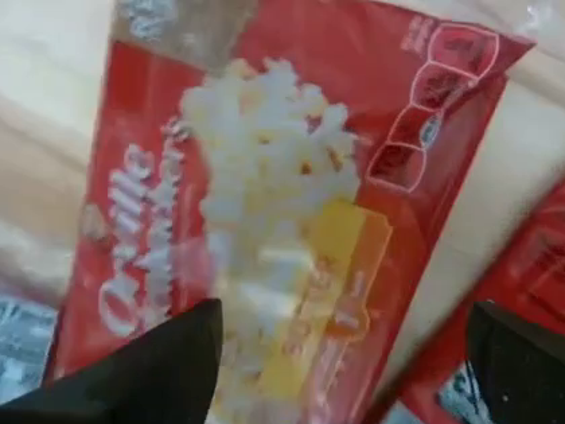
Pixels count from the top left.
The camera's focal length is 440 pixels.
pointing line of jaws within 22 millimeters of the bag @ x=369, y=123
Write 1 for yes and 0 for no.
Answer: 0
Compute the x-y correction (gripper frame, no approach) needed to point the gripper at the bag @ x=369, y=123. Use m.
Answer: right by 0.006 meters, up by 0.046 meters
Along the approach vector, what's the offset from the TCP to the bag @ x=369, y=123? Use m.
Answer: 0.018 meters
